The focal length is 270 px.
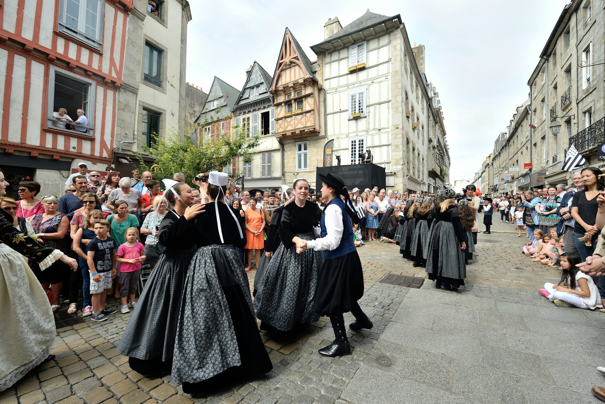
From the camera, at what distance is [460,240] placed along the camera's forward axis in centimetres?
481

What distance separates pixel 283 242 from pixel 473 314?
3.01 metres

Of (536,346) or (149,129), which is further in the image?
(149,129)

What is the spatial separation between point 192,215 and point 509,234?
51.2 ft

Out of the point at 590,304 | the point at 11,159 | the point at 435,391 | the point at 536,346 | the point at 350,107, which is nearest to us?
the point at 435,391

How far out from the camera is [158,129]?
13.8 metres

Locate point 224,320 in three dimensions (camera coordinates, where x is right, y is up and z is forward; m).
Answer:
(-0.69, -1.05, 2.39)

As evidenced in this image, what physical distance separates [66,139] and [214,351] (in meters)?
11.8

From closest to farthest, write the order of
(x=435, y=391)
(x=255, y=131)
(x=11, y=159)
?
(x=435, y=391)
(x=11, y=159)
(x=255, y=131)

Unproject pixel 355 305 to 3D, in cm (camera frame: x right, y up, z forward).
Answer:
(63, -121, 316)

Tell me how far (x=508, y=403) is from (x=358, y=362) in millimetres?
1241

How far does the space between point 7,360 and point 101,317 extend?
153 cm

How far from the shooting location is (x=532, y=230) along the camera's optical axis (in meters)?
10.6

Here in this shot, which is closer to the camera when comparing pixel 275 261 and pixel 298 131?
pixel 275 261

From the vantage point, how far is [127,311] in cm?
422

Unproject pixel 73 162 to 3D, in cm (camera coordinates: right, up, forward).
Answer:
(-875, 152, 1031)

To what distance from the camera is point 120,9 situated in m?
11.6

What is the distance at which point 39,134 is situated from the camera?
372 inches

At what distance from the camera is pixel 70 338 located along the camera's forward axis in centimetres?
342

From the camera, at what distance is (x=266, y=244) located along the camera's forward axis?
144 inches

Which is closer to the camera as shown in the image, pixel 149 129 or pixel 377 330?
pixel 377 330

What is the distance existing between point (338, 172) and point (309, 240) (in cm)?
1213

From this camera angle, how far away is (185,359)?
7.36 ft
